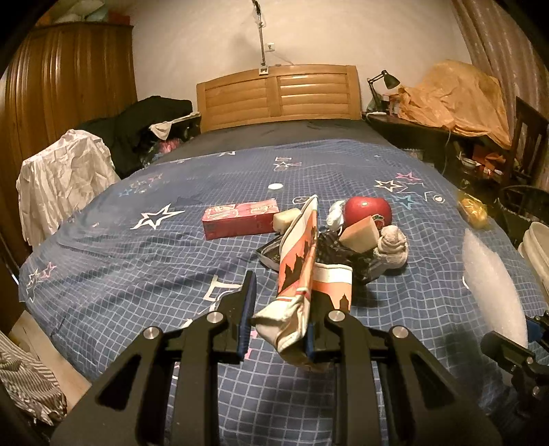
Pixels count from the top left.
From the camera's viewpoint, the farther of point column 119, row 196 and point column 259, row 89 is point column 259, row 89.
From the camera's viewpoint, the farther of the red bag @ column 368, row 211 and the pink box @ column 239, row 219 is the pink box.
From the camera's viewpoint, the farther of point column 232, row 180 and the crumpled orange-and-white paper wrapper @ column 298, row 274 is point column 232, row 180.
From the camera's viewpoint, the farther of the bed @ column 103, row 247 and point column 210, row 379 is the bed @ column 103, row 247.
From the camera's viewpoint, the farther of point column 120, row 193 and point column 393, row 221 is point column 120, row 193.
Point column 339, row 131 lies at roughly 1.171 m from the camera.
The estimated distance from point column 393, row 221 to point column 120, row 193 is 0.936 m.
